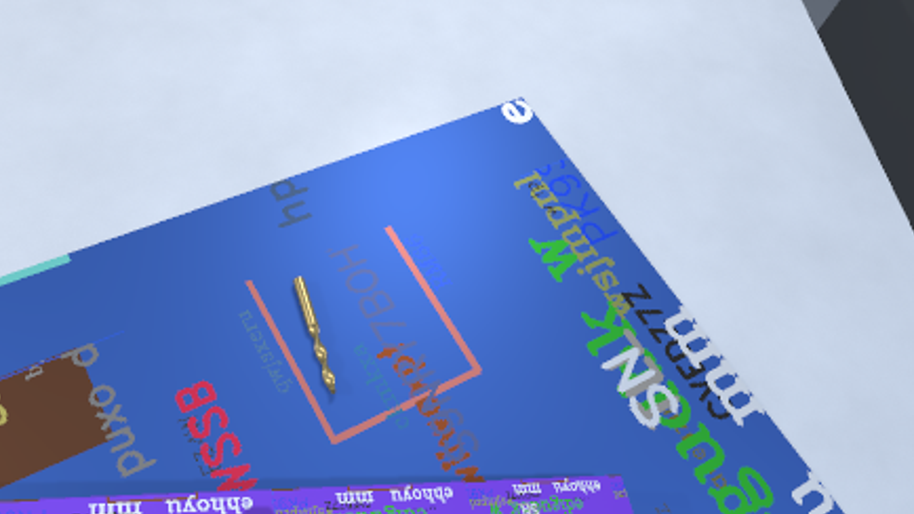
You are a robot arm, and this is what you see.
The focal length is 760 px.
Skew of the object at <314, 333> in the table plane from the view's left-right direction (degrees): 70°
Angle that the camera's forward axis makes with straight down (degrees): 35°
